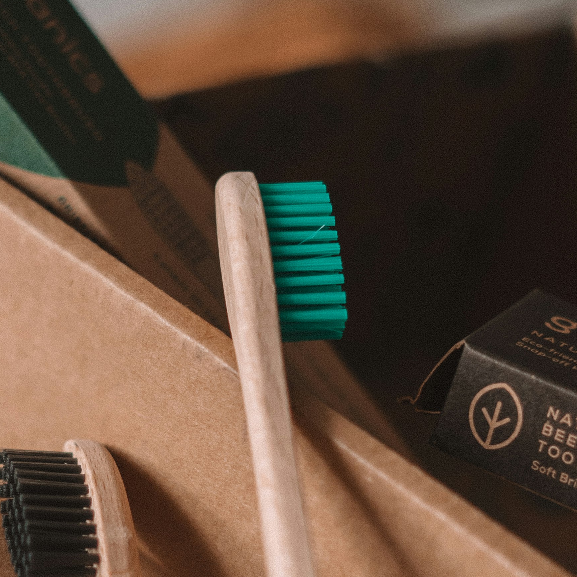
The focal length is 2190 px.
Input: Measure the straight-line distance from the teal toothbrush bristles @ (306, 261) to the black cardboard toothbrush box @ (574, 408). Tell me briefly.
Output: Roughly 5.4 centimetres in a straight line.
Input: Range to the black cardboard toothbrush box @ (574, 408)? Tell me briefly.
Output: Approximately 37.3 centimetres.
Input: Which is further into the scene, the point at (264, 126) or the point at (189, 258)? Tell me briefly.
Output: That would be the point at (264, 126).
Input: At what distance from the camera does the teal toothbrush bristles @ (306, 261) appear? Tell me briefly.
Output: Depth: 38.8 centimetres.
Input: Seen from the camera, which is farther off, the point at (375, 103) or the point at (393, 572)? Tell me briefly.
Output: Probably the point at (375, 103).
Input: Estimate the true distance between the point at (264, 126) and the point at (189, 258). Tell me briefly.
Output: I'd say 8.0 centimetres.
Input: How far would I have to move to get from the point at (375, 103) to the point at (393, 572) in a straight line? Tell me briefly.
Output: roughly 18.9 centimetres
